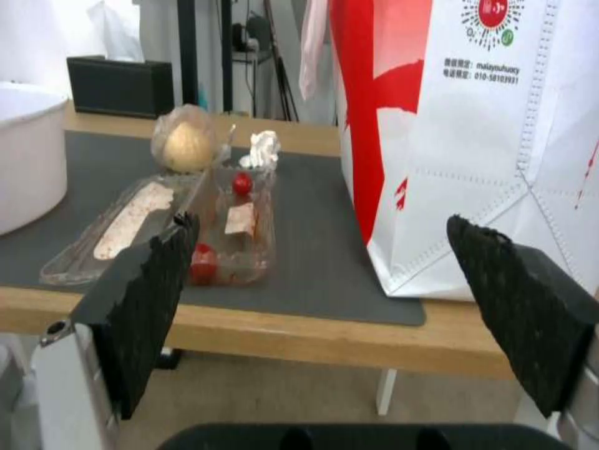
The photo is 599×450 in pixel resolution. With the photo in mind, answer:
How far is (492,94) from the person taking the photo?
235 mm

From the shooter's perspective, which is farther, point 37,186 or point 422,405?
point 422,405

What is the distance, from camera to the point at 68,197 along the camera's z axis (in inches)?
16.18

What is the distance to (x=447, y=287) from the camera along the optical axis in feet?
0.94

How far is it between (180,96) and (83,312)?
41.46 inches

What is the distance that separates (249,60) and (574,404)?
6.404ft

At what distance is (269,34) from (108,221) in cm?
241.4

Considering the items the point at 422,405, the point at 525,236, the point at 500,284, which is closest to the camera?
the point at 500,284

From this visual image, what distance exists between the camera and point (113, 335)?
80 millimetres

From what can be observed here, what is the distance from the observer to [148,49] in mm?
874

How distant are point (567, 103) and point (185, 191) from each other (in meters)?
0.41

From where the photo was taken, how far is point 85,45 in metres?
0.81

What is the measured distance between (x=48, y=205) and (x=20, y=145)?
7.3 centimetres

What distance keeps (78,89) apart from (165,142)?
42.0cm

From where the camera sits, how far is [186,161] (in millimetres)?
495

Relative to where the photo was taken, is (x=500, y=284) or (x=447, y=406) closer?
(x=500, y=284)

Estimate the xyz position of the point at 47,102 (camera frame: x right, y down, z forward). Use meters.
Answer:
(-0.352, -0.129, 0.417)

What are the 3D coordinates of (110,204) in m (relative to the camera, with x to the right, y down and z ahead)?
(-0.254, -0.021, 0.402)

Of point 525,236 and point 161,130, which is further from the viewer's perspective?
point 161,130

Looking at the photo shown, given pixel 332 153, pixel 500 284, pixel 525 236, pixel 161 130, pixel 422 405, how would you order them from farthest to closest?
pixel 422 405 → pixel 332 153 → pixel 161 130 → pixel 525 236 → pixel 500 284

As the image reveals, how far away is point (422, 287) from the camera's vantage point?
289mm

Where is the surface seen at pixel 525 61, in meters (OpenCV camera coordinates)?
(0.168, -0.092, 0.226)

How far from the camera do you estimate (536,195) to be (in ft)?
0.83
